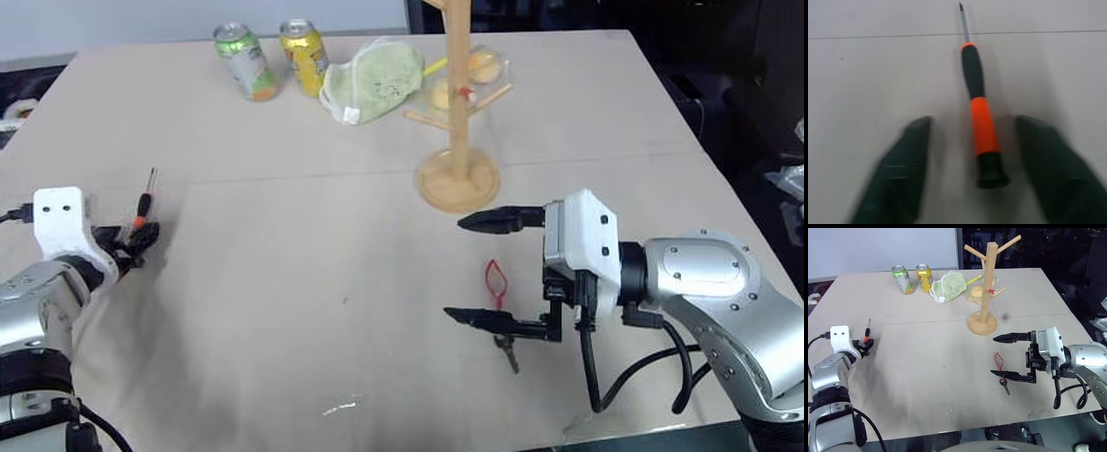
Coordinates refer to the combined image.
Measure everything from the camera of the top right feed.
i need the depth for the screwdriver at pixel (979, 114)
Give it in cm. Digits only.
9.6
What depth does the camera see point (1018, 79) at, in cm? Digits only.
11.3
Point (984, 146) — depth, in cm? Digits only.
8.7
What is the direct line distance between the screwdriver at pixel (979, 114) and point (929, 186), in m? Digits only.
0.043
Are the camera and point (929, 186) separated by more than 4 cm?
Yep
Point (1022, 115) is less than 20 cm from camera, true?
Yep
